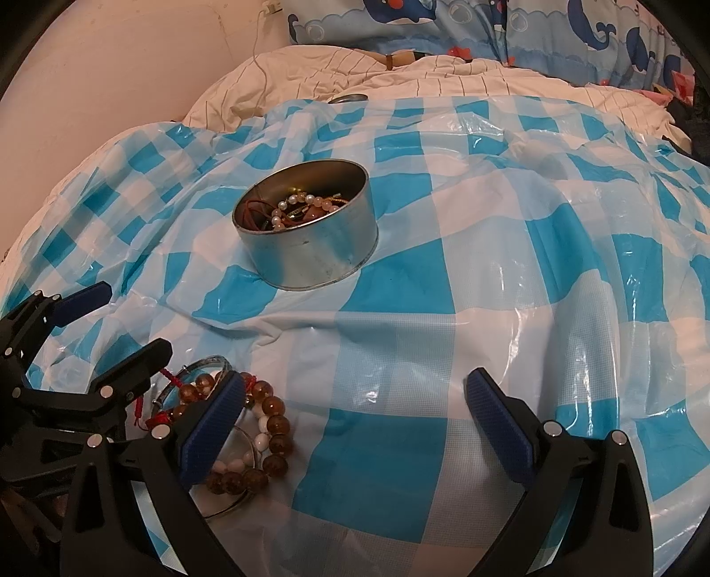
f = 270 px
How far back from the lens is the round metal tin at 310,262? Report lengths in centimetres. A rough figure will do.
16 cm
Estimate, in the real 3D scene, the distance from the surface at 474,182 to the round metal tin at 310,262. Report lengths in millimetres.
127 mm
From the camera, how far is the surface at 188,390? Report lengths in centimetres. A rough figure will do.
12 cm
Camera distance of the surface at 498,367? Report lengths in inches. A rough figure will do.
4 in
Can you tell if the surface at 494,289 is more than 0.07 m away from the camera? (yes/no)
yes
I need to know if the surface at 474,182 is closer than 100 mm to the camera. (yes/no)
no
